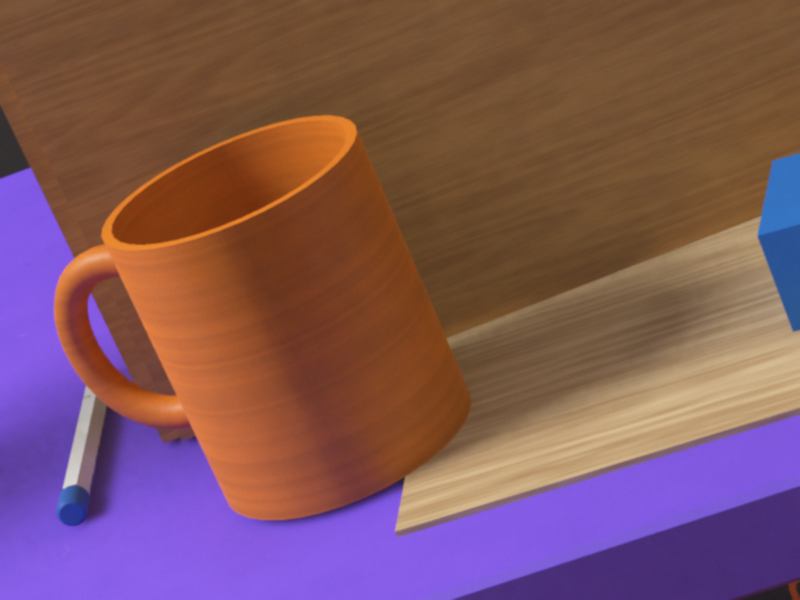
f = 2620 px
Not the pixel distance, the real one: how far is the pencil near x=82, y=461 from the mug near x=275, y=320? (in millimetres)
Approx. 131 mm.

Verify: the pencil near x=82, y=461 has smaller depth from the camera than the mug near x=275, y=320. Write 1 for yes and 0 for no.
0

How big is the depth gap between the point at x=3, y=166 and the point at x=487, y=269? (in millimetres)
Approx. 585 mm.

depth from camera for the point at x=570, y=343
(in millimetres)
Approx. 755 mm.

From the camera, how far is the point at x=287, y=44? (in millimetres)
Approx. 758 mm.

How far into the scene is the point at x=481, y=103, counting from the camera? (in millimetres)
Approx. 767 mm.

